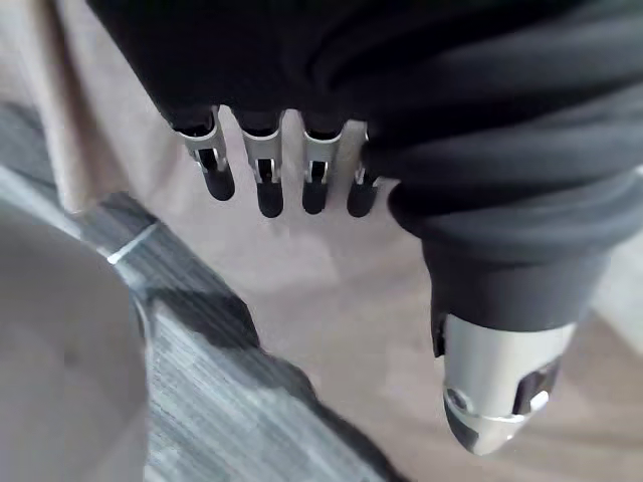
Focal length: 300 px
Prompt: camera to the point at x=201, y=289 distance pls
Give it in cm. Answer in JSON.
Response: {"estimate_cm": 56}

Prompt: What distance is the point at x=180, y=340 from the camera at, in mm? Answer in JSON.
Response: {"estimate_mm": 529}

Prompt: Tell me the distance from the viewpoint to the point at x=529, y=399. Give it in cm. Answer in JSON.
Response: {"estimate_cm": 8}

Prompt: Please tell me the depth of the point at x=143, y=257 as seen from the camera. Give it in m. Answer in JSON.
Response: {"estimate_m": 0.53}

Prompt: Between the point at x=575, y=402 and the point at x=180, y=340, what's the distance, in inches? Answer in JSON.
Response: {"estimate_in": 21}

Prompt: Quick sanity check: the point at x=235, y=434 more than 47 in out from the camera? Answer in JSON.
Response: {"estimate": false}

